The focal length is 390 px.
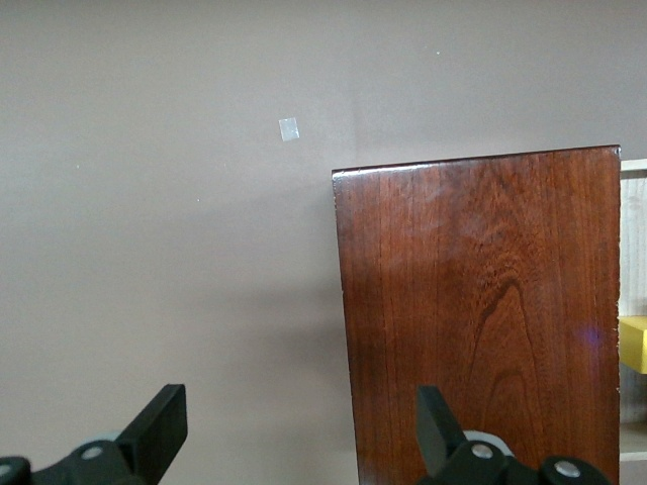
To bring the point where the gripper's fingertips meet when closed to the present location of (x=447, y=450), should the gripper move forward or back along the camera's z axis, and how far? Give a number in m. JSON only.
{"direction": "back", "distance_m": 0.053}

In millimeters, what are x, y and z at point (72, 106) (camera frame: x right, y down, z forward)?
(-361, -199, 550)

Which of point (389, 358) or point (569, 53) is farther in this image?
point (569, 53)

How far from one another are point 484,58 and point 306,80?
244mm

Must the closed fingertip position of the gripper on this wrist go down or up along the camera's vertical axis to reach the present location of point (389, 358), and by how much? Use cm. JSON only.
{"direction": "down", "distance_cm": 4.3}

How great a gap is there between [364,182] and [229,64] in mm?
318

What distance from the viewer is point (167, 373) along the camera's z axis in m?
0.599

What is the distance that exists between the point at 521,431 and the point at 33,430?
0.704 meters

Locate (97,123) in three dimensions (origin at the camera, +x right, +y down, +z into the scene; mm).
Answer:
(-326, -175, 553)

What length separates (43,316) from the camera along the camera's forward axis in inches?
23.33

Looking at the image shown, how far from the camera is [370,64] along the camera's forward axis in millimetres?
533

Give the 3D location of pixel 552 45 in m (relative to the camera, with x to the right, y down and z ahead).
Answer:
(0.305, -0.272, 0.525)

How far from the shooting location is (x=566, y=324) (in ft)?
1.193

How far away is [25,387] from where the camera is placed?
1.994 ft

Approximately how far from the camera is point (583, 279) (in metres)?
0.357

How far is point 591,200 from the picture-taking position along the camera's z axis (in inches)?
13.71

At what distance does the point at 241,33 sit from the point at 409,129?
0.266m

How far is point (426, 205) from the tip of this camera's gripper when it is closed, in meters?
0.234

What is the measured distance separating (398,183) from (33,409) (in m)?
0.665

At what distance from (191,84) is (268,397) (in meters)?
0.471

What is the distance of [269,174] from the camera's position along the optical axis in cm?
55.6

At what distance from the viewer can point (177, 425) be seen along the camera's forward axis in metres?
0.145

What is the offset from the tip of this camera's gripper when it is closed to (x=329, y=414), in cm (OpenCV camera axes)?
(1.4, 19.6, 43.6)

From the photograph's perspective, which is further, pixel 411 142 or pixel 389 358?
pixel 411 142
